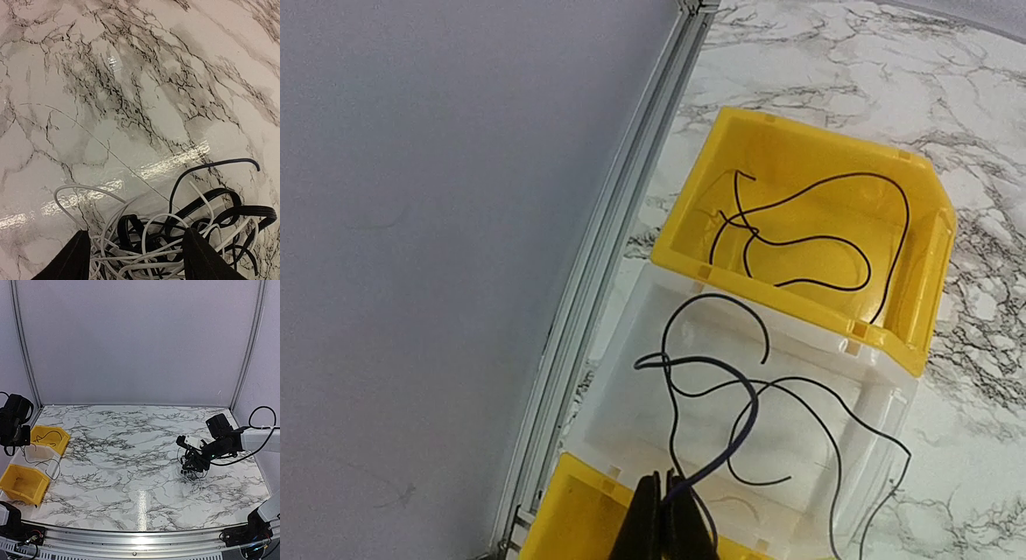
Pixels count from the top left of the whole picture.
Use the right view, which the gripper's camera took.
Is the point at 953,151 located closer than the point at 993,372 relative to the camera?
No

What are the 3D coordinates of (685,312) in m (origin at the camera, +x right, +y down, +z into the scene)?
(0.014, 0.014, 0.230)

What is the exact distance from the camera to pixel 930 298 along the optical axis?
0.685 ft

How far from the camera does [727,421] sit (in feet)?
0.86

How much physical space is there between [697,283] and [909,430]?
18.4 cm

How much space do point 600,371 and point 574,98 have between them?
0.797ft

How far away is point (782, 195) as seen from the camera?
28.8 cm

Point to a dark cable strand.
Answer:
(729,442)

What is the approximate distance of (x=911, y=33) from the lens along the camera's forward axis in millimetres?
302

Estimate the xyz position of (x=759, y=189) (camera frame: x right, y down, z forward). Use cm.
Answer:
(7.8, -7.7, 29.6)

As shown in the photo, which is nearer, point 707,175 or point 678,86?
point 707,175

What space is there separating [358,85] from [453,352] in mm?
194

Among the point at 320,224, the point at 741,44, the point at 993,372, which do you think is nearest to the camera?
the point at 320,224

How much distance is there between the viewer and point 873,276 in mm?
256

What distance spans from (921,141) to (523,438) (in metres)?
0.45

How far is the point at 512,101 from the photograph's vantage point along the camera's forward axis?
25.7cm

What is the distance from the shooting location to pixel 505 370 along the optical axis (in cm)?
32.5

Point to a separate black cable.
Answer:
[907,215]

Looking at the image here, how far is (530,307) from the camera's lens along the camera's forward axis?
340mm

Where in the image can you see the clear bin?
(618, 385)
